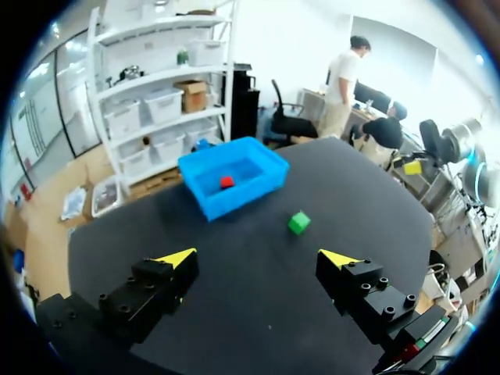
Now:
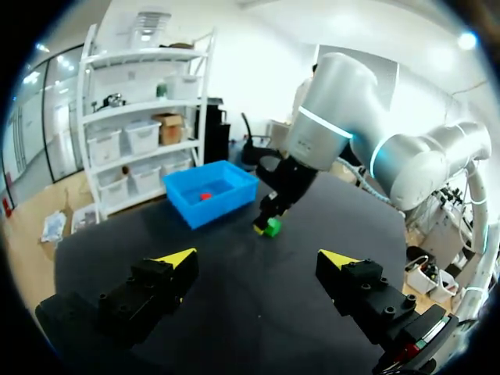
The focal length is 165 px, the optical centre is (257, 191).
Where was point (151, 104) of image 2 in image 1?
[171, 72]
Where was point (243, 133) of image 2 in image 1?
[273, 101]
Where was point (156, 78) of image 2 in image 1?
[176, 46]
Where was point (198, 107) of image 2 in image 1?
[224, 73]
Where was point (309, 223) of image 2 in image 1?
[338, 219]
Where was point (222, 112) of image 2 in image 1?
[250, 78]
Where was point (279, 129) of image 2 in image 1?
[311, 98]
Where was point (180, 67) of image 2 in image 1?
[202, 33]
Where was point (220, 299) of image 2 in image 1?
[232, 304]
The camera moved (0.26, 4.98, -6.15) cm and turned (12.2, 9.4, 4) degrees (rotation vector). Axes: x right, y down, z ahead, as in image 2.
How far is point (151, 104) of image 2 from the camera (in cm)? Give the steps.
Same point in image 1: (171, 72)
Lens distortion: too large to triangulate
Depth by eye ≈ 97.7 cm
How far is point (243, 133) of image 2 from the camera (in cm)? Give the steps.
Same point in image 1: (273, 101)
Lens distortion: too large to triangulate
Depth by eye ≈ 243.7 cm
